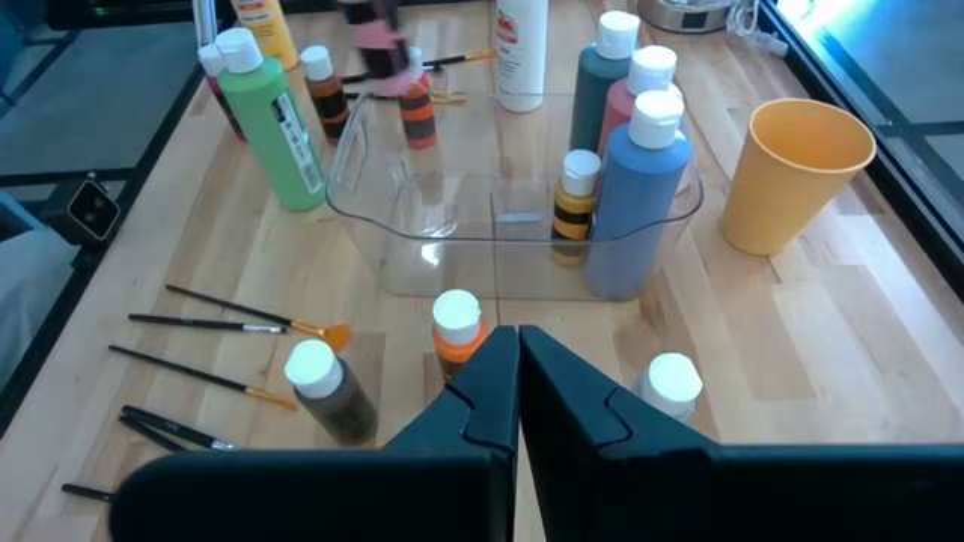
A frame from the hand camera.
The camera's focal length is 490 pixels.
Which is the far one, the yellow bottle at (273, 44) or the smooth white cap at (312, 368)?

yellow bottle

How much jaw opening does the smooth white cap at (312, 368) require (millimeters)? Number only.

31

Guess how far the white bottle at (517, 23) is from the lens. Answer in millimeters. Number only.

464

